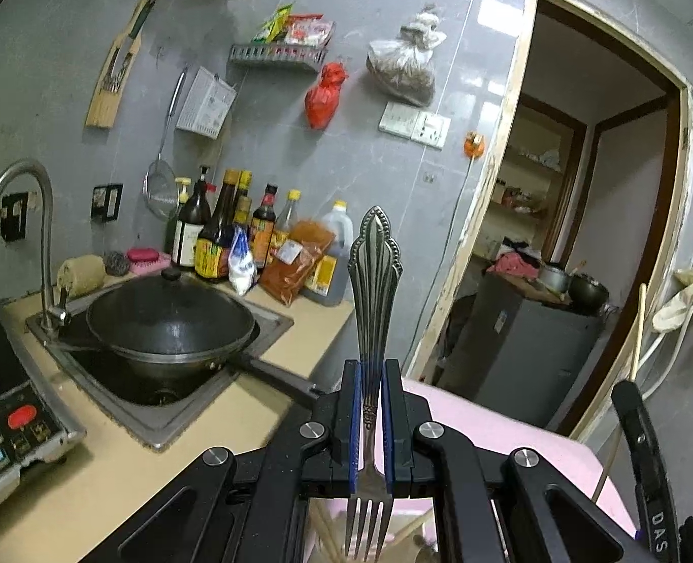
Is the distance from the camera to point 424,431 greater than the distance to point 123,258? True or false?
Answer:
false
Going by depth from the camera, is point 437,395 the nearer one relative to point 309,492? True or false?
Answer:
false
How far from the camera would you say point 325,270 is? Reply in plain English.
Answer:
Along the camera's viewing axis, point 325,270 is 0.748 meters out.
